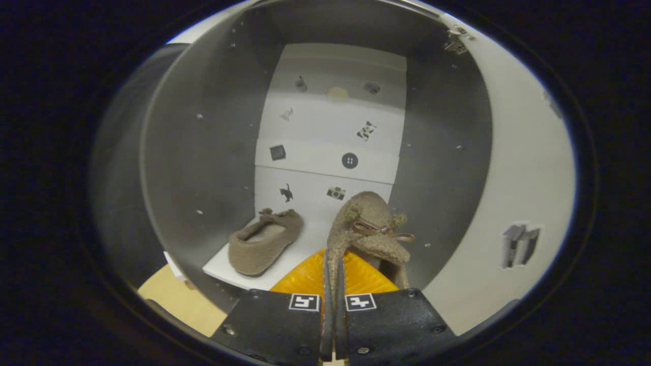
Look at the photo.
**Question:** Where along the depth axis is the spot at (376, 173), counting from the camera?
**Answer:** The camera is 0.378 meters from the spot at (376, 173).

**Question:** What is the distance between the camera and the spot at (309, 218)?
**Answer:** Maybe 0.405 meters.

**Question:** What's the 3D distance the spot at (309, 218) to the spot at (212, 88)?
**Answer:** roughly 0.389 meters

**Question:** Which would the camera see as farther away: the spot at (212, 88) or the spot at (362, 106)?
**Answer:** The spot at (362, 106) is the more distant one.

**Question:** Could you work out the distance between the spot at (376, 173) and the spot at (447, 260)?
**Answer:** 0.280 meters or so.

**Question:** Roughly how far is the spot at (261, 127) from the spot at (320, 121) in the actual scene?
**Answer:** About 0.146 meters apart.

